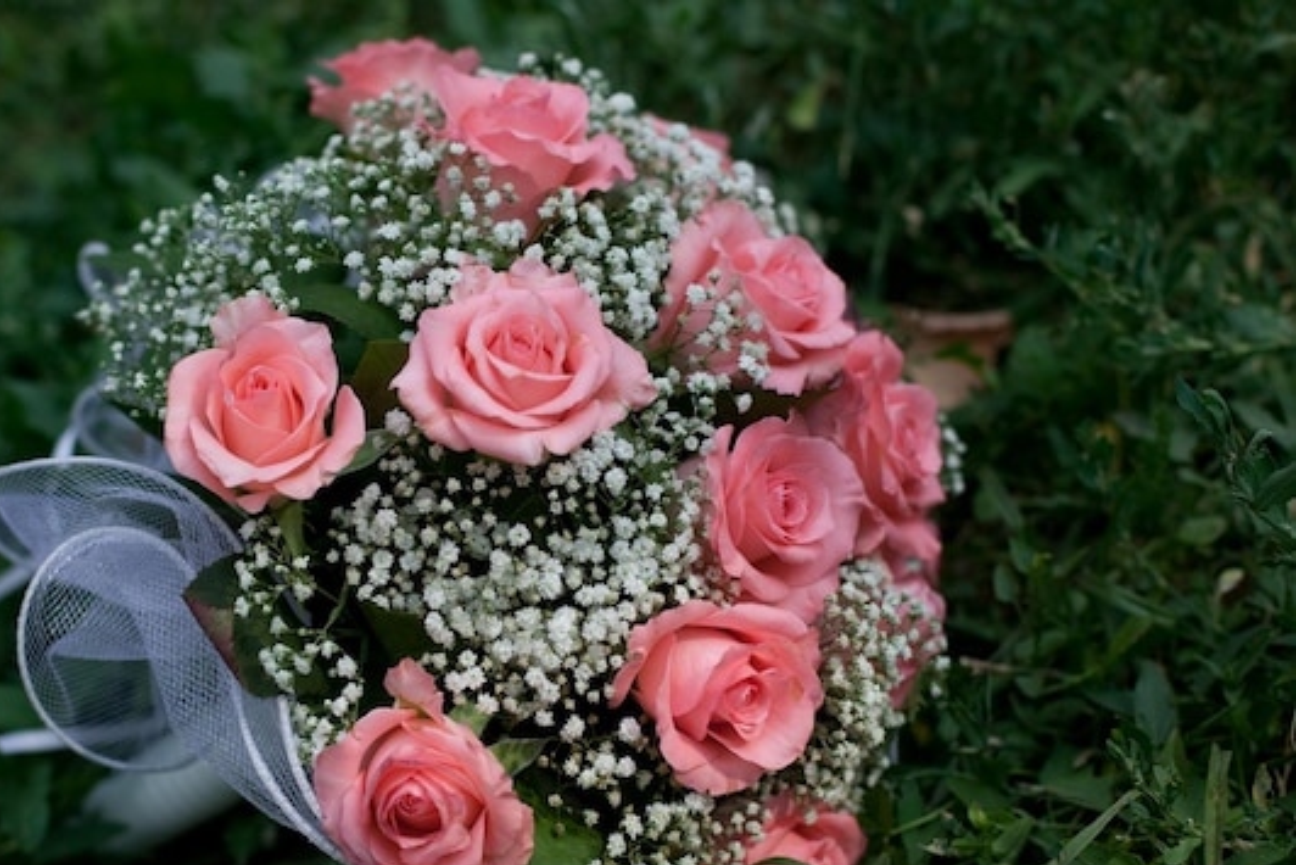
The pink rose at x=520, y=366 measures 5.9 cm across.
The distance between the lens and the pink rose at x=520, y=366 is 56.1 cm.
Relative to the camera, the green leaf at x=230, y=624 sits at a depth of 58.2 cm.
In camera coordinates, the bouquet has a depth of 59.3 cm.
